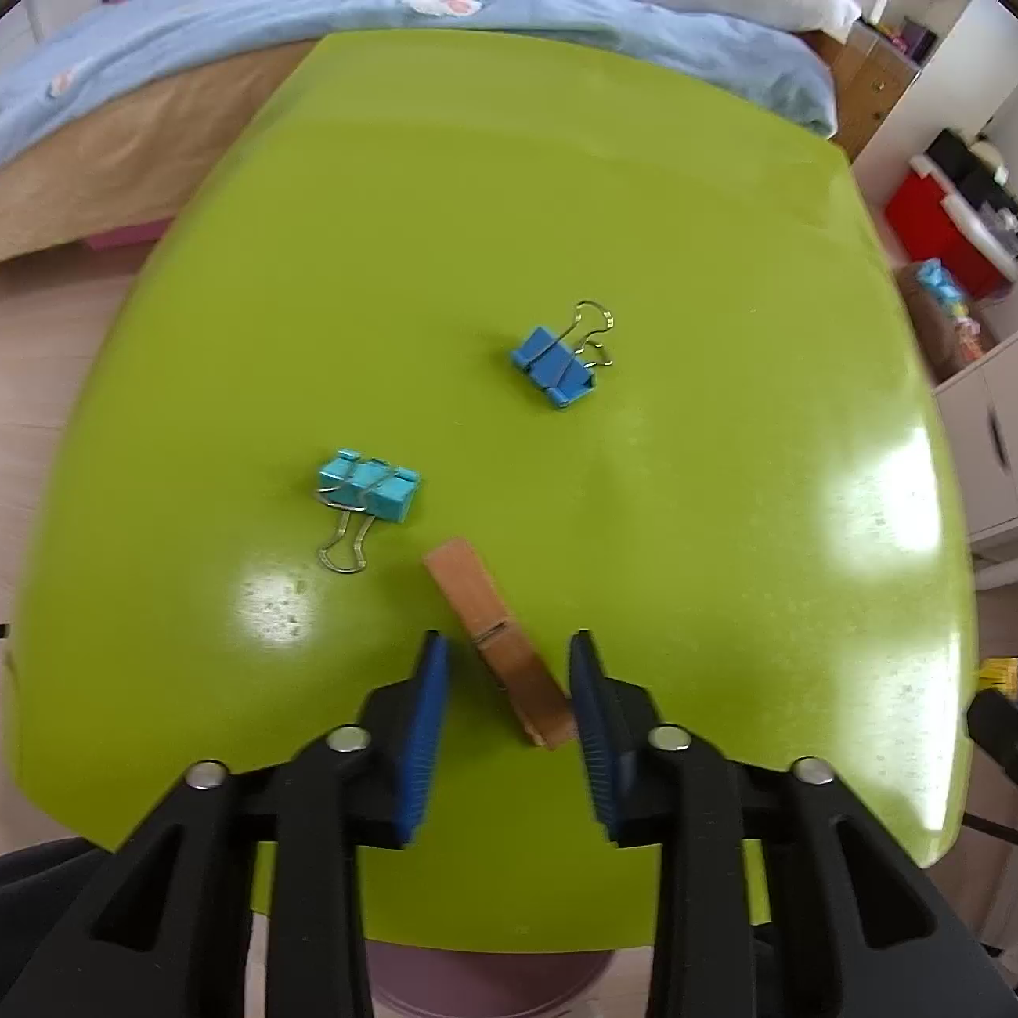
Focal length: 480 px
Give me the longest visible dimension of the wooden clothespin seen at (540, 705).
6.0 cm
How much distance separates the camera from the wooden clothespin seen at (540, 705)?
11.6 cm
For a two-finger grasp, how wide is the wooden clothespin seen at (540, 705)?
1.2 cm
